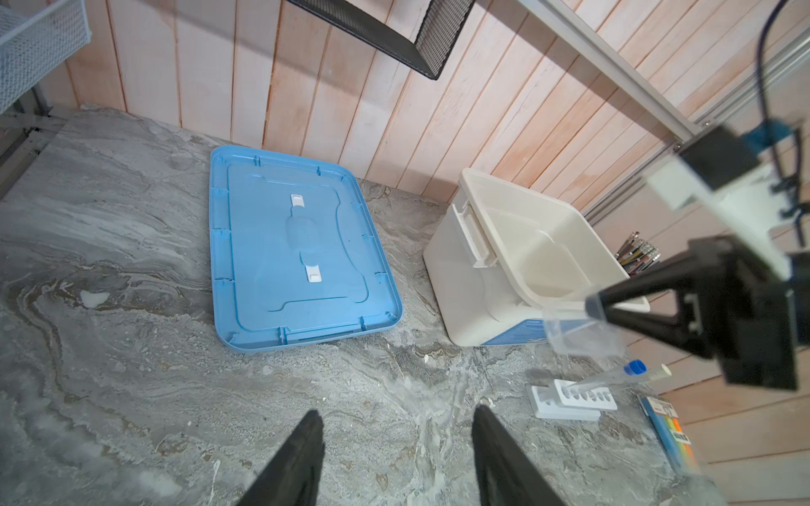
Q: From the camera's view, compared with the bin at pixel (490, 239), is the blue lid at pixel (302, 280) right or left?
A: left
Q: Is the blue lid too wide for the fingers, given they open to 50 cm? (yes/no)
A: no
